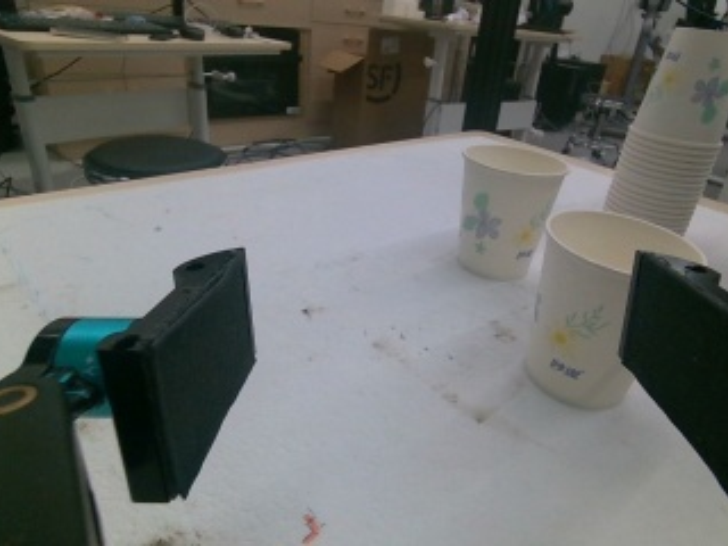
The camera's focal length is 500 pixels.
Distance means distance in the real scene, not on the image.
What's the as-the-crow-flies distance from the spot at pixel (178, 219) to the spot at pixel (635, 28)? Roughly is fine.
Approximately 171 inches.
For this image, determine the depth of the spot at pixel (178, 219). Roughly is fine.
Approximately 16 inches.
Which is nearer to us in this shot, the spot at pixel (635, 28) or the spot at pixel (271, 383)?
The spot at pixel (271, 383).
Checking: how far is the spot at pixel (426, 440) from my camera right now? Roughly is fine.
Approximately 9 inches.
